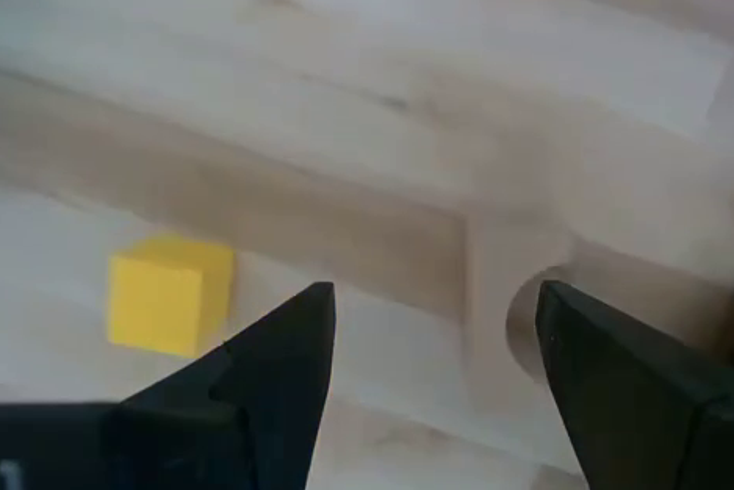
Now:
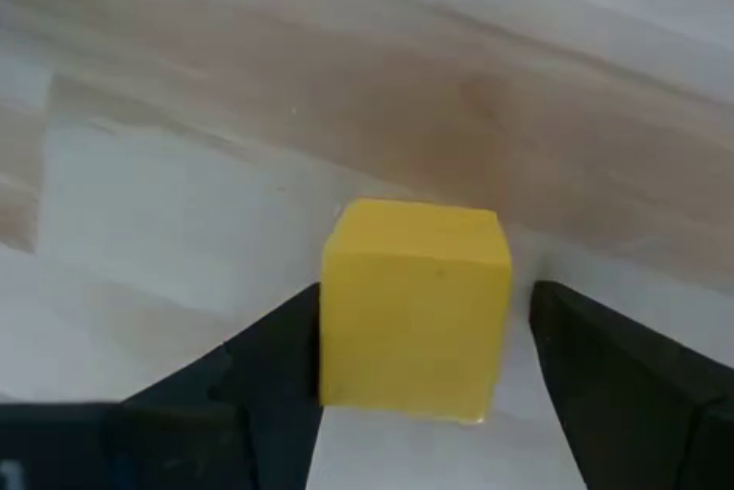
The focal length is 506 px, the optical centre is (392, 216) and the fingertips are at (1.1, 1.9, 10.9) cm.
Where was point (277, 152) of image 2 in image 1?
[113, 211]
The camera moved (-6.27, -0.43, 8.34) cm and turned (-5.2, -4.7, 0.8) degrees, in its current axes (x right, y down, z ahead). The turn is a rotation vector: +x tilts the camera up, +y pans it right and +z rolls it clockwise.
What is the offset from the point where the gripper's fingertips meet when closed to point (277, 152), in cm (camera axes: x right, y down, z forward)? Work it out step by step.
In image 1: (113, 211)
Lens distortion: small
With the camera's turn undone = (113, 211) rotated by (5.2, 4.7, -0.8) degrees = (163, 169)
Shift in x = 163 - 277 = -114 px
Pixels from centre = 163 - 392 = -229 px
Depth = (focal length · move right - pixels from centre · move ahead) / shift = (506 · (-6.27) - (-229) · 8.34) / (-114) = (-3172.62 - (-1909.86)) / (-114) = -1262.76 / (-114) = 11.1 cm
Right of the camera = (x - centre x) · depth / focal length = (277 - 392) · 11.1 / 506 = -2.5 cm
Down from the camera = (y - centre y) · depth / focal length = (152 - 216) · 11.1 / 506 = -1.4 cm
From the fingertips = (right, down, depth) - fingertips = (-2.5, -1.4, 11.1) - (1.1, 1.9, 10.9) = (-3.6, -3.3, 0.2) cm
Between the fingers? no
